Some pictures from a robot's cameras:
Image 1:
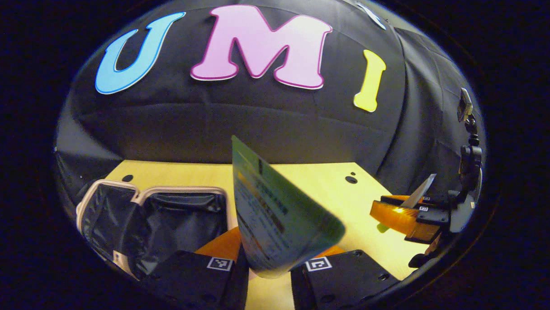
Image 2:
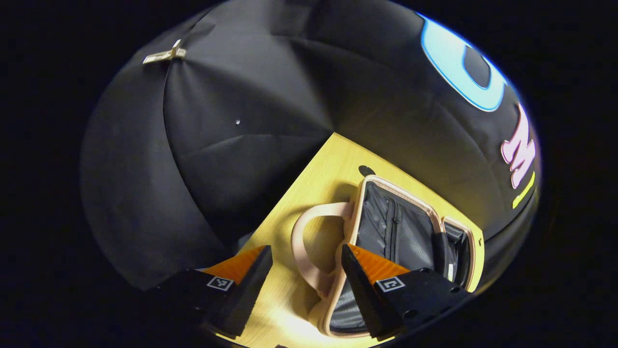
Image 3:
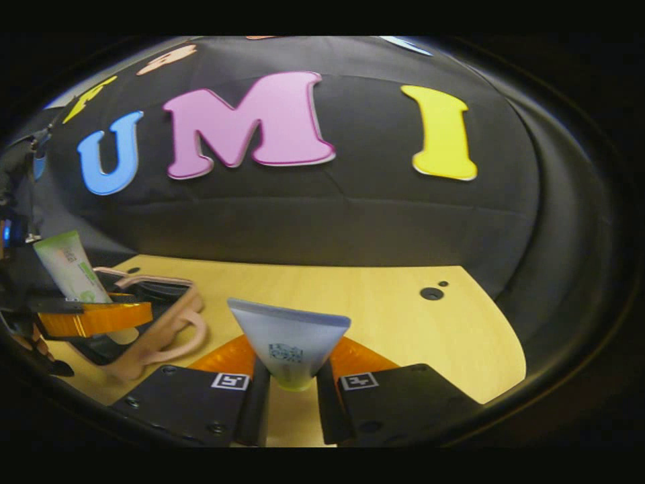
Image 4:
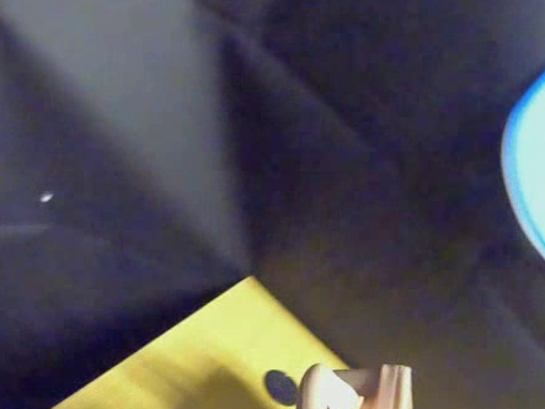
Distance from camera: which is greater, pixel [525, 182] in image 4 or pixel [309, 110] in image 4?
pixel [309, 110] in image 4

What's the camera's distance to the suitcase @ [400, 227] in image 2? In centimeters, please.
24

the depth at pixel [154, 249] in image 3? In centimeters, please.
50

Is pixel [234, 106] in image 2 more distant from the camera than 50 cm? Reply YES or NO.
NO

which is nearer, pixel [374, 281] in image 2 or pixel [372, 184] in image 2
pixel [374, 281] in image 2

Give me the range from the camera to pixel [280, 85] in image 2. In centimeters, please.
29

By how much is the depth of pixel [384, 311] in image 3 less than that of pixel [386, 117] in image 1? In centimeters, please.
17

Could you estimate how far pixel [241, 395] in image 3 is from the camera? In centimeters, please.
5

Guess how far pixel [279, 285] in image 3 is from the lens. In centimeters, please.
43

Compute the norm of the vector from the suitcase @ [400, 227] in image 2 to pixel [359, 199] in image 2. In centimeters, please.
11

